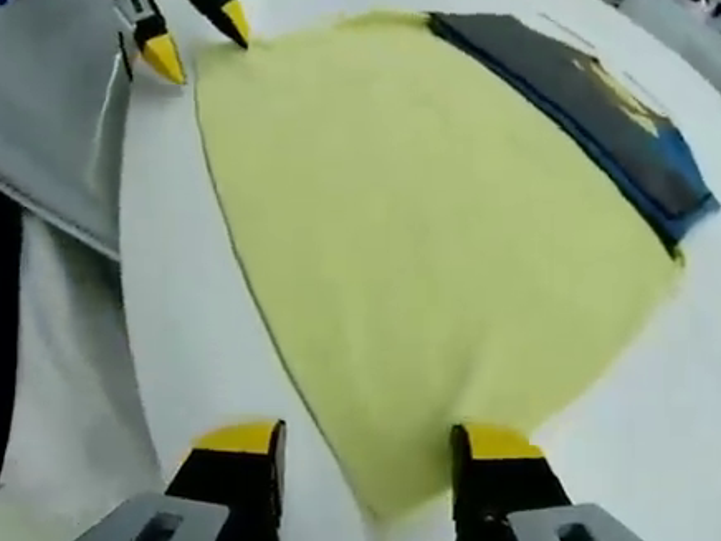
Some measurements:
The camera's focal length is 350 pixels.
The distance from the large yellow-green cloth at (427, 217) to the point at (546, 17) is 0.47 m.
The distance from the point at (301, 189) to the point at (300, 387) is 0.10 m.
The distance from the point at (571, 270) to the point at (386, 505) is 0.14 m.
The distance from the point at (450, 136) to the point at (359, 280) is 0.11 m.
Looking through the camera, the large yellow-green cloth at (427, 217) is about 0.17 m away.
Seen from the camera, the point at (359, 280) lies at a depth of 0.15 m.
